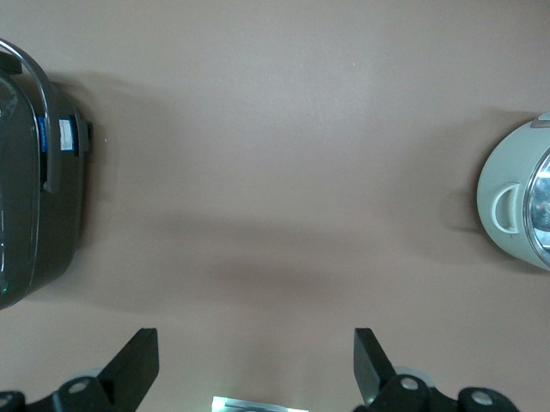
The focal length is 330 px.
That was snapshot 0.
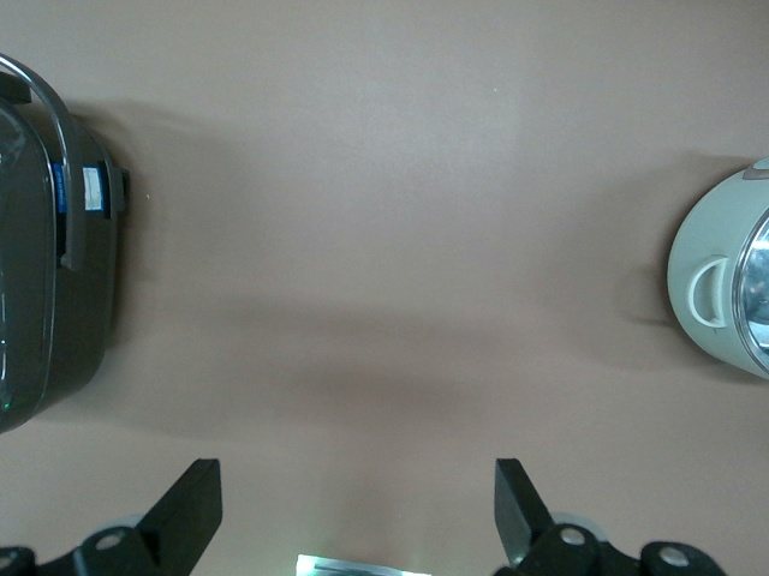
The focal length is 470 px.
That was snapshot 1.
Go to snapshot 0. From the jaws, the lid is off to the left as seen in the photo.
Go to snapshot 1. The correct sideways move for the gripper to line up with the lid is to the left.
